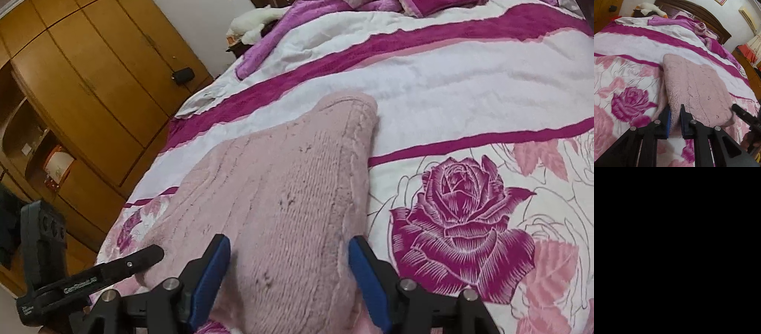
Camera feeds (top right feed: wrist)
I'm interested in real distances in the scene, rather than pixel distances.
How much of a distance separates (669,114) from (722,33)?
7.597 ft

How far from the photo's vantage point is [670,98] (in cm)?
11.9

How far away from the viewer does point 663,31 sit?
454 mm

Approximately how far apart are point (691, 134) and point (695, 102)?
0.08 metres

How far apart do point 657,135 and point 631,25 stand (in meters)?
0.64

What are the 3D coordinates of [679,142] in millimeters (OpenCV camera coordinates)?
(5, 113, 120)

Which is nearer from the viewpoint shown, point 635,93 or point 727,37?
point 635,93

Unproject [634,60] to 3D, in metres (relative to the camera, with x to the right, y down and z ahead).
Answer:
(-0.119, -0.064, 0.192)

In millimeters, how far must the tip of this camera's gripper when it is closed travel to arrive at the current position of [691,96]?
37

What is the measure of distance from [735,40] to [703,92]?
8.579 ft

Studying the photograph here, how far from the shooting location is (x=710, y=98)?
0.539 ft

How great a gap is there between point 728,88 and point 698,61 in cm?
22.5

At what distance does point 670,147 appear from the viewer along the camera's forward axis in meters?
0.11

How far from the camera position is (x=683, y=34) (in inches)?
20.50

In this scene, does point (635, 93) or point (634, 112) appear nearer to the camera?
point (634, 112)

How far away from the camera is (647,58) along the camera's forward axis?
0.22m

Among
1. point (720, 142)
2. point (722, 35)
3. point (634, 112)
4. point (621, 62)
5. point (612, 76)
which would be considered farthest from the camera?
point (722, 35)

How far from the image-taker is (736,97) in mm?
378

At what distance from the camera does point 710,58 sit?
0.48m

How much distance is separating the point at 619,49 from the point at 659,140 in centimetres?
27.8

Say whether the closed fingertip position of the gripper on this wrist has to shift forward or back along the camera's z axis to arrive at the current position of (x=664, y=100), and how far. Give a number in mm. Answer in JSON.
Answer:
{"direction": "forward", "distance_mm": 22}

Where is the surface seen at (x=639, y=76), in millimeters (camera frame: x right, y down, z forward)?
(-93, -18, 178)

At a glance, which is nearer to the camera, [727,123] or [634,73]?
[727,123]

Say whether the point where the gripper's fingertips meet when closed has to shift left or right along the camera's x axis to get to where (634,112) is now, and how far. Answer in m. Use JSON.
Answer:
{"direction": "left", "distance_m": 0.075}

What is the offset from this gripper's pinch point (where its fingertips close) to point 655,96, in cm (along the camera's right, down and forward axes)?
(-4.3, -1.1, 3.4)

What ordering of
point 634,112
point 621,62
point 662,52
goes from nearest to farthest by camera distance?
point 634,112, point 621,62, point 662,52

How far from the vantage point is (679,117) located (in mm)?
101
